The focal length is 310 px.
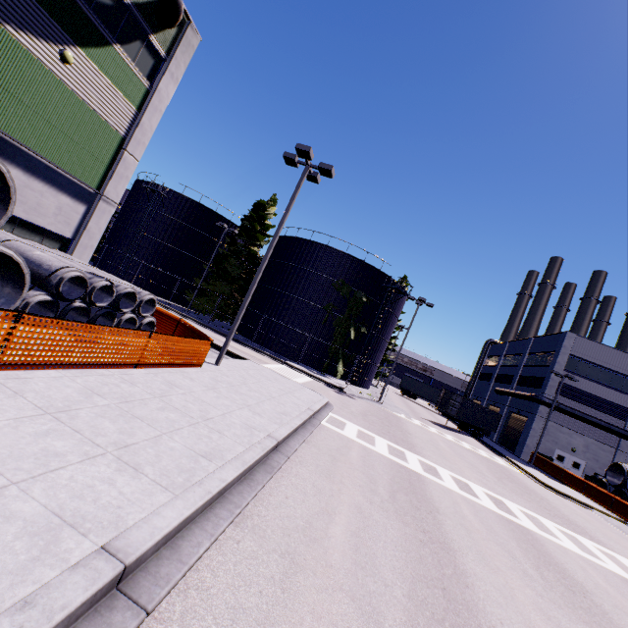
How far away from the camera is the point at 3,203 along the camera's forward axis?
277 inches

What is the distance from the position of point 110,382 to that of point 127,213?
38.8 metres

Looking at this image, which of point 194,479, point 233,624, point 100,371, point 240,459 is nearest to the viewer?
point 233,624

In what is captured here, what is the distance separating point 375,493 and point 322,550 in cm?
357

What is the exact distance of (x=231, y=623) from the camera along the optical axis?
3.19m

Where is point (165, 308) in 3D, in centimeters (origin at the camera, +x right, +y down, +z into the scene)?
(-1353, -49, 2858)

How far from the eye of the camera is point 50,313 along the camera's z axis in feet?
30.7

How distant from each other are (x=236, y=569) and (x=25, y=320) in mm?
5394

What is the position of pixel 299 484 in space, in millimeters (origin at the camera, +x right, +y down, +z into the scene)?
(-307, 3668, 6766)

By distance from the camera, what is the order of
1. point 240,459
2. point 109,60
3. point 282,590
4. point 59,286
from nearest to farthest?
point 282,590
point 240,459
point 59,286
point 109,60

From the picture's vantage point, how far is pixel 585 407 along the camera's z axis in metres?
34.0

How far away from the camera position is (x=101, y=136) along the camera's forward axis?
14.4 metres

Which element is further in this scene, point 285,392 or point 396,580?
point 285,392

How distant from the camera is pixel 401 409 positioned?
30969 millimetres

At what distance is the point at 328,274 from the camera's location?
32062 millimetres

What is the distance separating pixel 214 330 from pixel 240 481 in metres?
23.4

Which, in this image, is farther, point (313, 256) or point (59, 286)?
point (313, 256)

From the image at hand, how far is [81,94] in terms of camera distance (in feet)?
42.8

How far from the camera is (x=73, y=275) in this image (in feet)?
30.8

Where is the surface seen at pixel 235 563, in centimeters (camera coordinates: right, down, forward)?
(-99, 314, 395)

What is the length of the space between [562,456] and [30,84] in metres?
49.3

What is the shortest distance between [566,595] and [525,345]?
4456cm
